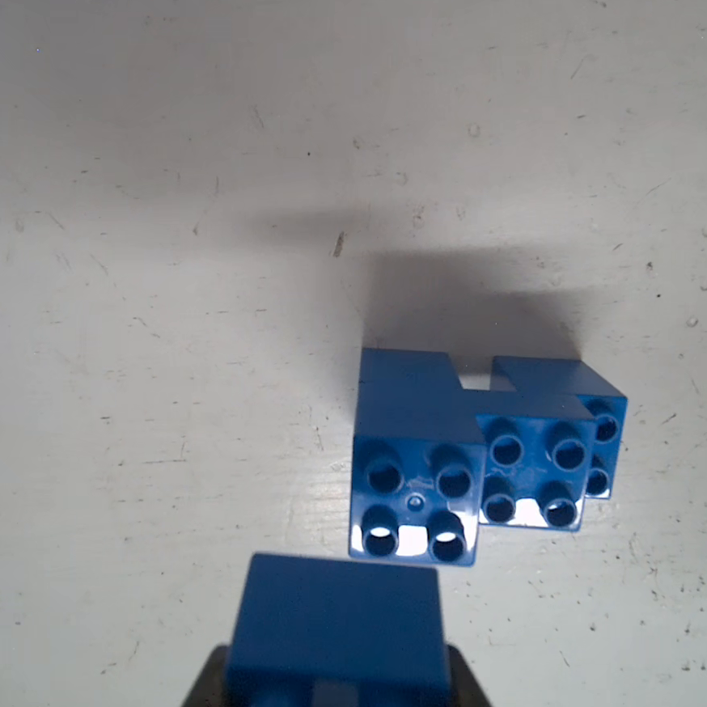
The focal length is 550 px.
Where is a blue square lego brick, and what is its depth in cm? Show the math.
Location: (337, 661)
Opposite edges: (226, 681), (446, 700)
Apparent size = √((446 - 226)² + (700 - 681)²) = 221 px
Real size ≈ 3.1 cm
Distance = focal length × real size / apparent size = 550 × 3.1 / 221 = 7.7 cm
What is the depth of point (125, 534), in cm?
22.8
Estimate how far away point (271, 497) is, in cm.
21.8
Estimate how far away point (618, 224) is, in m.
0.182
